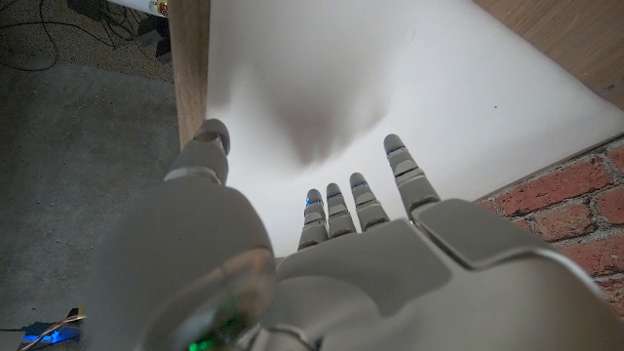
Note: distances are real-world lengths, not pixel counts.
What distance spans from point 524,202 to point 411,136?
50.5 cm

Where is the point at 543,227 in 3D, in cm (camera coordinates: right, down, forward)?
(54.7, 10.0, 50.2)

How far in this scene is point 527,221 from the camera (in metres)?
0.525

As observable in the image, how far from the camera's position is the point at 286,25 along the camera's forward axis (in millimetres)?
128

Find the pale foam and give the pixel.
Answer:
(391,79)

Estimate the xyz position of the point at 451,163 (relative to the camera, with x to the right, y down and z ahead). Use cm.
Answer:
(22.8, -2.5, 34.1)

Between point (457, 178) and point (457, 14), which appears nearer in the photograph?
point (457, 14)

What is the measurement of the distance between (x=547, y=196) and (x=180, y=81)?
731 mm

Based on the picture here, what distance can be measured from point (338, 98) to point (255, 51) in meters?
0.076

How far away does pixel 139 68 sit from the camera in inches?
42.08

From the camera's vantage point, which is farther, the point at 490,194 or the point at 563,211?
the point at 490,194

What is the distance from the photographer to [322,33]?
0.446 ft

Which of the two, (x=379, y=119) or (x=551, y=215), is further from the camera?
(x=551, y=215)

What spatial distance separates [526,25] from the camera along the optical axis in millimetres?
167

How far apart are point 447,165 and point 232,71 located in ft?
1.113

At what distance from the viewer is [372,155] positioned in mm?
274

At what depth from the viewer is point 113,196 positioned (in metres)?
0.805

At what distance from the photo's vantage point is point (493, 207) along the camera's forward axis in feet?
1.923
